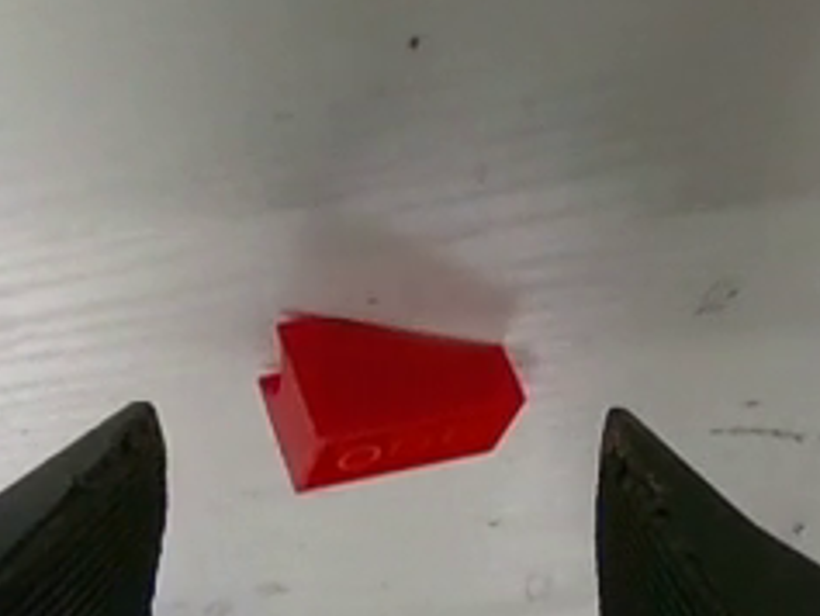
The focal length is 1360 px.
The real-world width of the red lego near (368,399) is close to 21 mm.
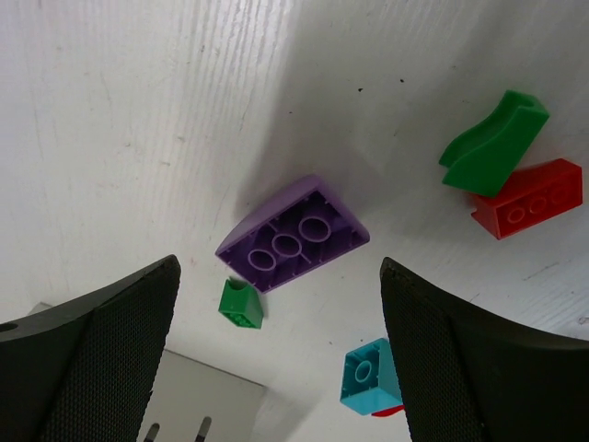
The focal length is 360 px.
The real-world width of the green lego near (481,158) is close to 20 mm.
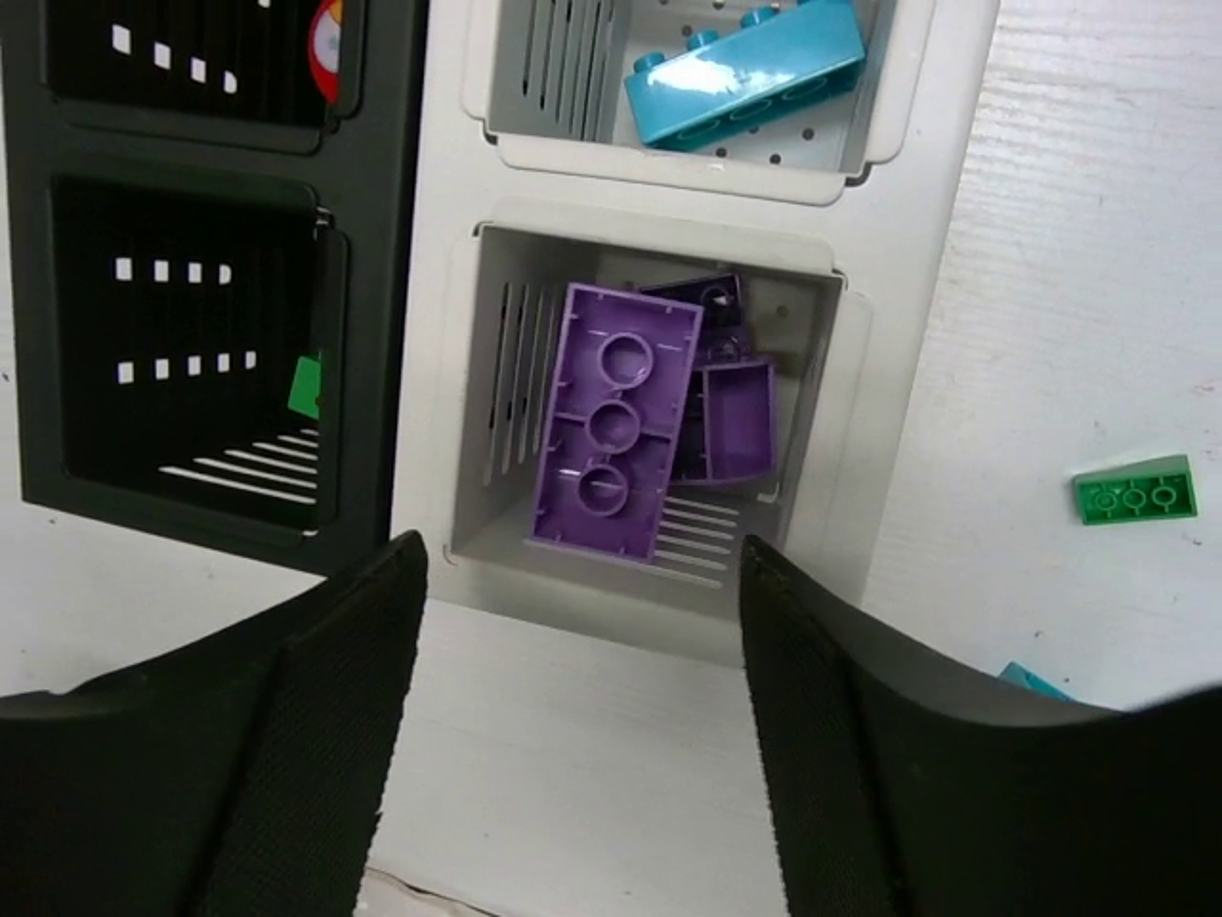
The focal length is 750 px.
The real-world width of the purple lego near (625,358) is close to 31 mm.
